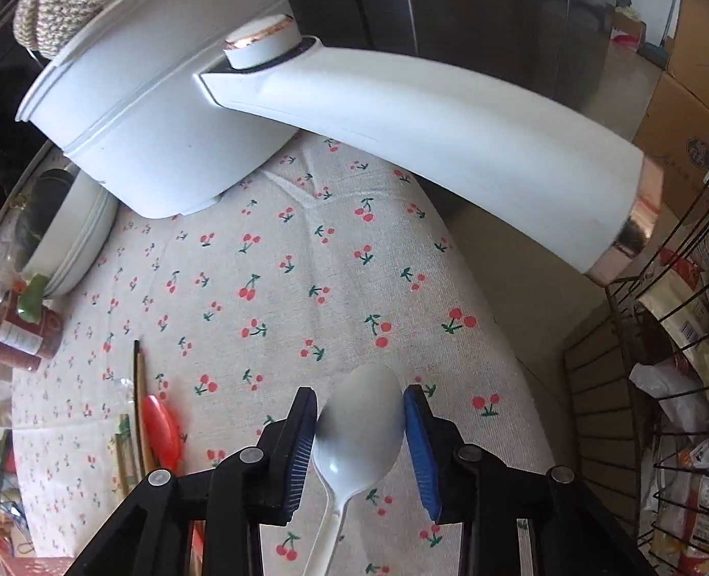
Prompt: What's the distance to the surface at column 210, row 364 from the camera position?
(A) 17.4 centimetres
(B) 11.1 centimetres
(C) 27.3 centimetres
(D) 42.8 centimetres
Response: (A)

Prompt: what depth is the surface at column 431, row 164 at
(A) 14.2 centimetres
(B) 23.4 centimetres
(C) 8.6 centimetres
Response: (C)

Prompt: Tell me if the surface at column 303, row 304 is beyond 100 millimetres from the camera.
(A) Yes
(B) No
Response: (A)

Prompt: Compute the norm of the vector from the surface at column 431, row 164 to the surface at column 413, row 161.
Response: 0.7 centimetres

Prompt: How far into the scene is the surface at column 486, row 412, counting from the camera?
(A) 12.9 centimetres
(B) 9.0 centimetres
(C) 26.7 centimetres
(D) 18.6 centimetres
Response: (A)

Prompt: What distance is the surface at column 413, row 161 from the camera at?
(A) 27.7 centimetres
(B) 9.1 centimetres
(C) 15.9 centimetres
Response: (B)

